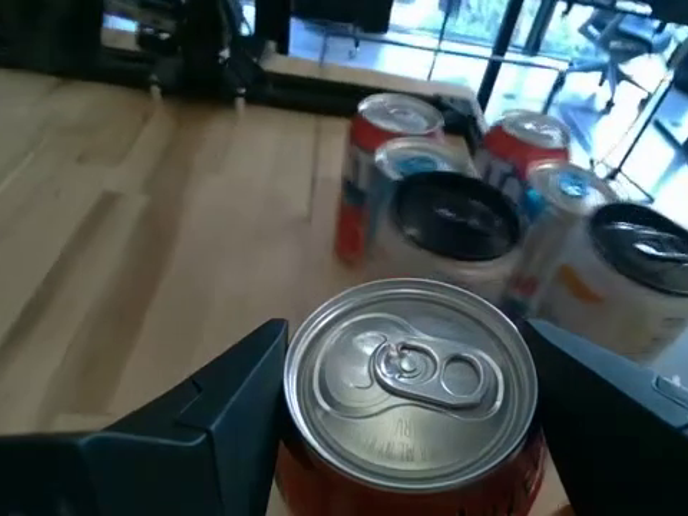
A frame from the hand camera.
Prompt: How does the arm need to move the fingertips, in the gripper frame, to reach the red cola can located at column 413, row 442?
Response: Estimate: 0.4 cm left, 0.2 cm down and 3.1 cm back.

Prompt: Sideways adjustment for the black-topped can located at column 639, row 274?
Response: About 8.9 cm right.

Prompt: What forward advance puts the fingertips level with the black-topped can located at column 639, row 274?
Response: Still 6.6 cm.

